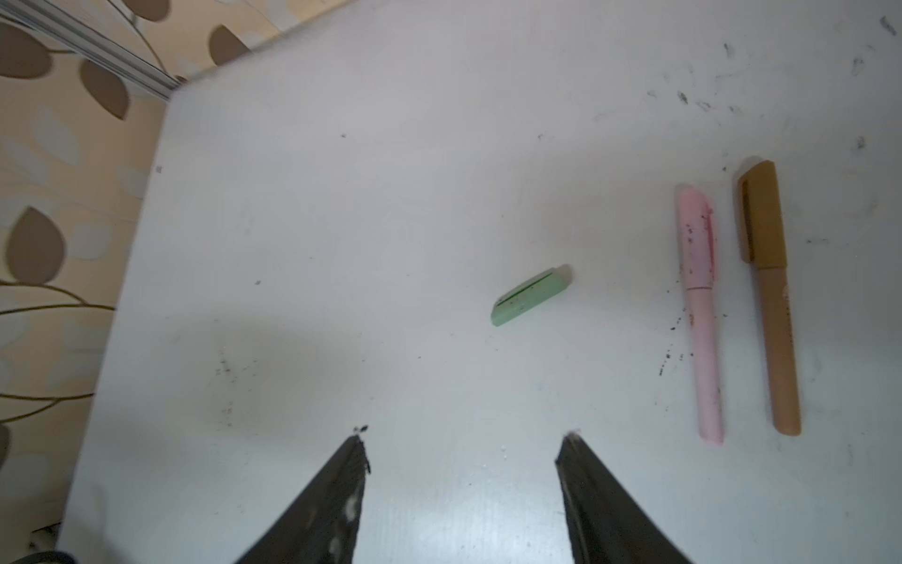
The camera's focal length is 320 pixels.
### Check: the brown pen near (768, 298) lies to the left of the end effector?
no

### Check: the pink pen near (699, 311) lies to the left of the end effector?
no

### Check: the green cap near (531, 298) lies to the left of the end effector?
no

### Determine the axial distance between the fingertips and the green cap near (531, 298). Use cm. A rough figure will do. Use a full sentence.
The gripper's remaining advance to be level with the green cap near (531, 298) is 13 centimetres.

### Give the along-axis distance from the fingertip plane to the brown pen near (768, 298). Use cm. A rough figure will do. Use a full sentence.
The forward distance from the fingertips along the gripper's axis to the brown pen near (768, 298) is 8 centimetres.

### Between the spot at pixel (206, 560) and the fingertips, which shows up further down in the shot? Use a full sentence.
In the shot, the spot at pixel (206, 560) appears further down.

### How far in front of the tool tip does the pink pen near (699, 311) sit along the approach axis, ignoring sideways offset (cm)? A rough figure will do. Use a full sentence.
Ignoring sideways offset, the pink pen near (699, 311) is ahead of the fingertips along the approach axis by 9 centimetres.

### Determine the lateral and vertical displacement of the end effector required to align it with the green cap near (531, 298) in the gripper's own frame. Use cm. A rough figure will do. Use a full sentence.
To line the gripper up with the green cap near (531, 298) in its own frame, it should move 5 centimetres right and 3 centimetres down.

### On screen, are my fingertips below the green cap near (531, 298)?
Yes.

